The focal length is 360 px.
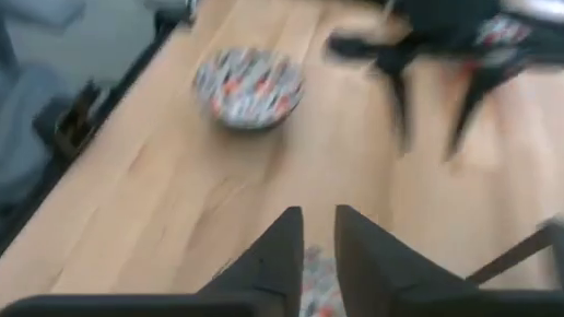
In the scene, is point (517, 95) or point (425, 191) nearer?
point (425, 191)

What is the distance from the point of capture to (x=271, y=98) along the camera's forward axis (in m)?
0.435

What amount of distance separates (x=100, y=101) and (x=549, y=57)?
0.434 meters

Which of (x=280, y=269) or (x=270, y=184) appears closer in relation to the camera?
(x=280, y=269)

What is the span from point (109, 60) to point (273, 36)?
231 mm

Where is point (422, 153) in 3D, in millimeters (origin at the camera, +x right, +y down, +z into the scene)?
(169, -6, 424)

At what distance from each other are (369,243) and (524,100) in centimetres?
54.5

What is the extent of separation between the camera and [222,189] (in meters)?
0.371

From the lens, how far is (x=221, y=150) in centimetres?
40.1

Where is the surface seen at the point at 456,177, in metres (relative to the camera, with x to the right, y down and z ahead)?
(0.202, 0.022, 0.406)

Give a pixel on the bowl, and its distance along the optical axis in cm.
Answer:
[320,290], 29.1 cm

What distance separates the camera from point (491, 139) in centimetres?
44.7

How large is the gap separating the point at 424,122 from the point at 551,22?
37.7 cm

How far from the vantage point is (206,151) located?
1.306ft

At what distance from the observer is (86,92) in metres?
0.386

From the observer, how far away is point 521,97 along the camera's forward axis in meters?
0.501

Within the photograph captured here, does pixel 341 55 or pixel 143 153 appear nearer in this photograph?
pixel 341 55

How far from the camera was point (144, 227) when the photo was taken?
33.9cm
